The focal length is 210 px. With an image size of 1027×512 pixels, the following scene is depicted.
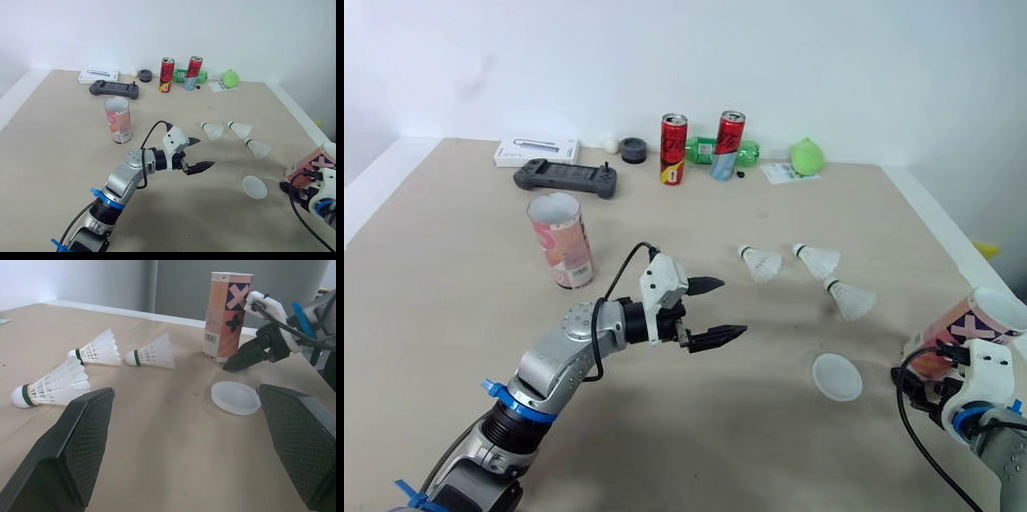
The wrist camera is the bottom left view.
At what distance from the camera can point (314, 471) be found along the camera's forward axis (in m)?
0.06

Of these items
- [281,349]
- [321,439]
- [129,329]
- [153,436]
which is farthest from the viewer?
[129,329]

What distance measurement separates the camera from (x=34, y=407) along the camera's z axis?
0.25 meters

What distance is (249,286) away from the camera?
334 mm

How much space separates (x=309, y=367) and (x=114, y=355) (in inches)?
14.98

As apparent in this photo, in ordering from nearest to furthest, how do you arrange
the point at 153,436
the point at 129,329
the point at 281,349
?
the point at 153,436, the point at 281,349, the point at 129,329

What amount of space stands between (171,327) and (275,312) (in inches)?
12.19

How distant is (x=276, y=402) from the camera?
0.275 ft

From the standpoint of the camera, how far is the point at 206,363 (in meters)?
0.39

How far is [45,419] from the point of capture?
0.23 meters

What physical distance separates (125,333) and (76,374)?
0.902 ft

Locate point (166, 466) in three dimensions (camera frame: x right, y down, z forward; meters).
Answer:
(-0.002, 0.076, 0.192)

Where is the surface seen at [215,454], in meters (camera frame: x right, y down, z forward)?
(0.048, 0.070, 0.211)

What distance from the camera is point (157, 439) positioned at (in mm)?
221

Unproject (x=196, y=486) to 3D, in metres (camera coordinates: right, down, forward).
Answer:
(0.024, 0.087, 0.178)

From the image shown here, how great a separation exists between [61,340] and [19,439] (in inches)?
10.76

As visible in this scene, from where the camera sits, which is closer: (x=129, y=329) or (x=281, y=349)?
(x=281, y=349)

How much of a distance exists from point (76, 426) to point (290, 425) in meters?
0.07

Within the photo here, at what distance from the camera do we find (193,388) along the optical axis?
12.51 inches

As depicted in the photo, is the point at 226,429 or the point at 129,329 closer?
the point at 226,429

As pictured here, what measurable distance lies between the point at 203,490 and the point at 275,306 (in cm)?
27.6

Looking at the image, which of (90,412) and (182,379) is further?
(182,379)

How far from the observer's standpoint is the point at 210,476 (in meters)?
0.19
